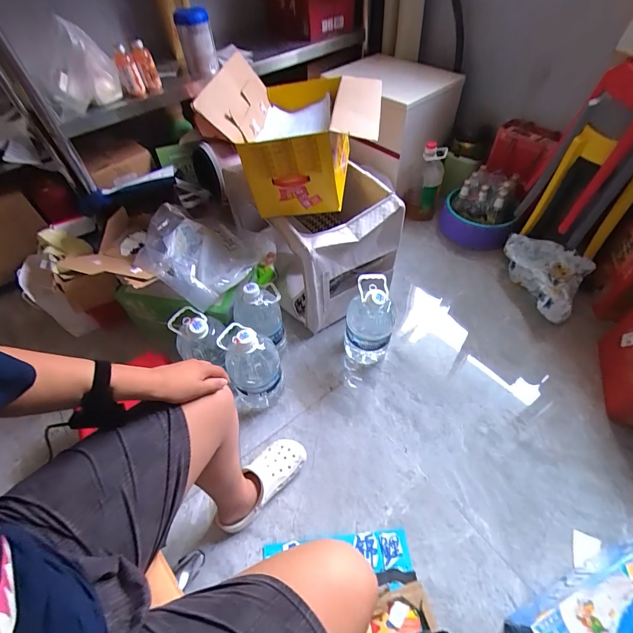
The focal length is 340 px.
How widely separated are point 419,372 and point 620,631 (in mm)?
721

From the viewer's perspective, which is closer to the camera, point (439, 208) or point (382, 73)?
point (382, 73)

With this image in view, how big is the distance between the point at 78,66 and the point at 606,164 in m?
1.622

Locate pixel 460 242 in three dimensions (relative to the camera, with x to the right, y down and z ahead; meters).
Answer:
(0.669, -0.344, 1.604)

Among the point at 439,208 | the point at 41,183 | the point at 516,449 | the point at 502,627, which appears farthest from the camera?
the point at 439,208

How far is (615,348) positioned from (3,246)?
84.59 inches

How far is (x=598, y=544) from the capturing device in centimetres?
86.8

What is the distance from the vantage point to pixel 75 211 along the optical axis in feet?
4.332

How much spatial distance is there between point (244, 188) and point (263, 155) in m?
0.337

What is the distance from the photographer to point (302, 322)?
4.286 ft

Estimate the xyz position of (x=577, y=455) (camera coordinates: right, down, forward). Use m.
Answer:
(0.772, 0.411, 1.021)

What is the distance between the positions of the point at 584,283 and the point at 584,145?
0.496 meters

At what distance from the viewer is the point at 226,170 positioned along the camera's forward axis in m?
1.263

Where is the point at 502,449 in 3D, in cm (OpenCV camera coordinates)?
(55.2, 39.5, 102.0)

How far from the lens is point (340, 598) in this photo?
421 mm

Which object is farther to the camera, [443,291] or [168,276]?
[443,291]

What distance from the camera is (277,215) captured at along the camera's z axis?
3.608 ft

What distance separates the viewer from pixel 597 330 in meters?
1.267

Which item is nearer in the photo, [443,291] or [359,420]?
[359,420]

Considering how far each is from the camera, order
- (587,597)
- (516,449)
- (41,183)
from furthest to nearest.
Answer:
(41,183), (516,449), (587,597)

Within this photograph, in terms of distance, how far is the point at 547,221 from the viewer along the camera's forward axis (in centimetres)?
131.6

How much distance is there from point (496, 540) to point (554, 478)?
25.7cm

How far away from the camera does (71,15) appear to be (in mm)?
1062
